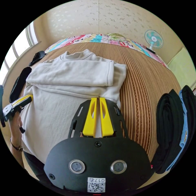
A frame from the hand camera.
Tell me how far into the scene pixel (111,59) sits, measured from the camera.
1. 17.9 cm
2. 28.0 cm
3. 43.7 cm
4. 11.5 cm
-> 2.
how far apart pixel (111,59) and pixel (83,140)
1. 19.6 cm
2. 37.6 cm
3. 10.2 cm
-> 2.
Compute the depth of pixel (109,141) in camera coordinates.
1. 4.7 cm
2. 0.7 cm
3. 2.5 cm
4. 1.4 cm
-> 1.
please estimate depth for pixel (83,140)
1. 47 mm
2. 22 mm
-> 1.
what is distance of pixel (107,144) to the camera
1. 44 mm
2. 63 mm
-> 1.
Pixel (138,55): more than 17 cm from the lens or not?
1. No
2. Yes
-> 2.
